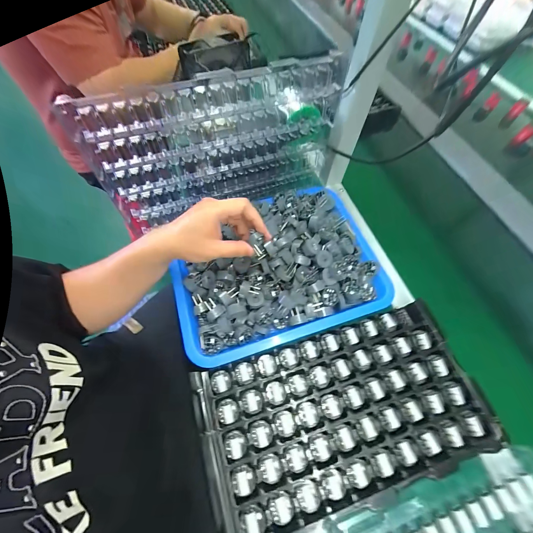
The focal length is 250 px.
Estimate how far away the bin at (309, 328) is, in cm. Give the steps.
Endpoints: (179, 322), (374, 251)
Physical size ≈ 33.2 cm
Size in the image = √((374 − 179)² + (322 − 251)²) = 208 px
Distance = focal length × physical size / size in the image = 250 × 33.2 / 208 = 39.9 cm
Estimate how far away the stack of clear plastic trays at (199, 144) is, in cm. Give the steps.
Endpoints: (54, 111), (346, 63)
Physical size ≈ 46.4 cm
Size in the image = √((346 − 54)² + (111 − 63)²) = 296 px
Distance = focal length × physical size / size in the image = 250 × 46.4 / 296 = 39.2 cm
